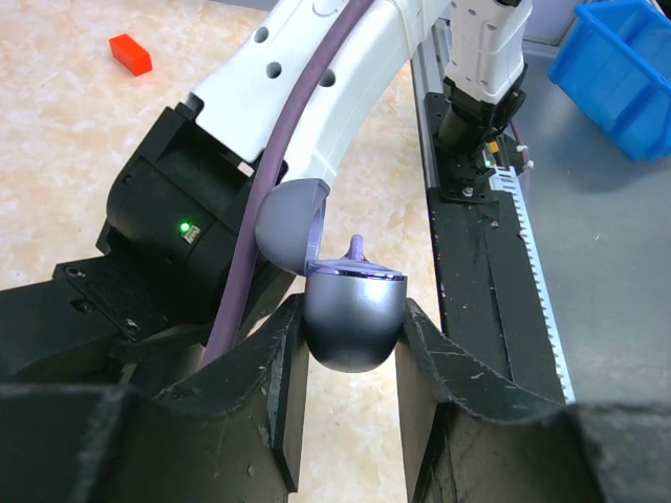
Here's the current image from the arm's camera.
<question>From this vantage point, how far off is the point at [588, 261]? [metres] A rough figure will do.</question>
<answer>It's 0.54 m away.</answer>
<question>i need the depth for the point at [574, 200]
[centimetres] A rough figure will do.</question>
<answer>60 cm.</answer>
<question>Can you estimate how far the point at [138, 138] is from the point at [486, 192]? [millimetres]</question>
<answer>Roughly 427 mm.</answer>
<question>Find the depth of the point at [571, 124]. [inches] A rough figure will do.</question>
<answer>Estimated at 27 in.</answer>
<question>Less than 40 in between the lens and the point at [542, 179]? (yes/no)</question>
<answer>Yes.</answer>
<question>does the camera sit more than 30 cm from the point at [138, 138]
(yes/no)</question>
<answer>Yes.</answer>
